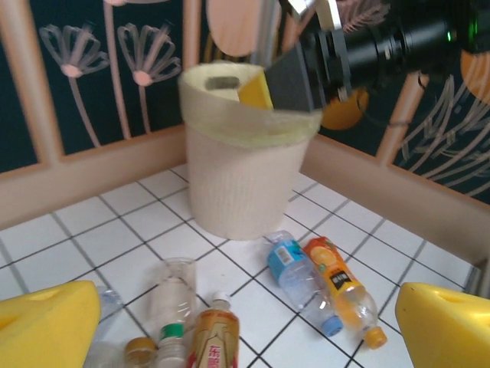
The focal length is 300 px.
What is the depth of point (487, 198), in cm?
65.8
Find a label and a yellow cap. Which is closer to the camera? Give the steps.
Label: pixel (320, 249), depth ≈ 55.9 cm
Yellow cap: pixel (375, 337), depth ≈ 44.1 cm
Depths: 44.1 < 55.9
Closer to the camera: yellow cap
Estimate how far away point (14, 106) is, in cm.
51.3
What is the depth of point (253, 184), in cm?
54.1
